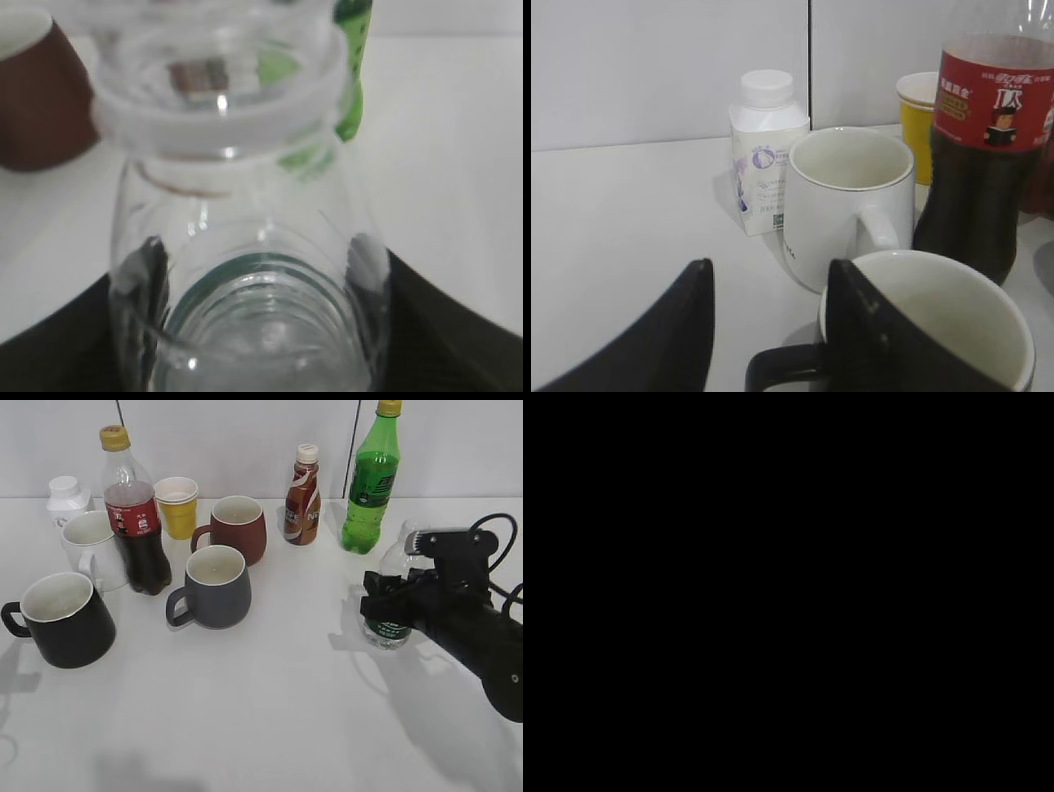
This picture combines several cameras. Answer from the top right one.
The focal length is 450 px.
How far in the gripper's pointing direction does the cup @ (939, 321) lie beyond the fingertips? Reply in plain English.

Approx. 7.7 cm.

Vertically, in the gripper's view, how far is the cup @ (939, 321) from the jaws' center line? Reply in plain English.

The cup @ (939, 321) is 6.7 cm down.

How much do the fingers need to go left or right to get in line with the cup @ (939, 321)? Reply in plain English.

About 8.1 cm to the right.

